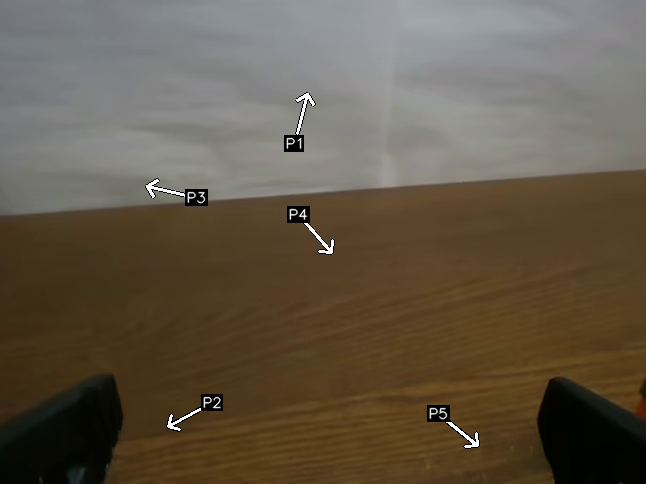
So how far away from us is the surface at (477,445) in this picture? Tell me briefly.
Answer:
Roughly 28.6 centimeters from the viewpoint.
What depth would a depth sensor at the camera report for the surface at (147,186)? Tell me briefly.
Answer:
Depth: 60.7 centimeters.
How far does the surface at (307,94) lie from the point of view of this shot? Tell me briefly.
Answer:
It's about 59.6 centimeters away.
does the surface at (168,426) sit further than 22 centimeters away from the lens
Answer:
yes
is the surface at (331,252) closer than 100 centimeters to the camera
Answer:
yes
